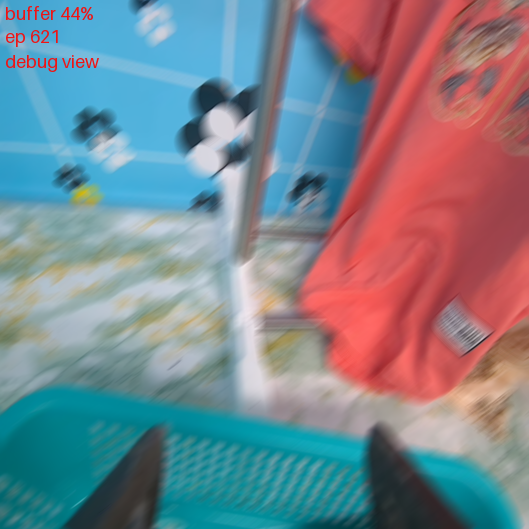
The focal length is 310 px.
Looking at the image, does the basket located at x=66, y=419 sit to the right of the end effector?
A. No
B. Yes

A

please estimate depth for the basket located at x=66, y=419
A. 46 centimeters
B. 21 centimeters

B

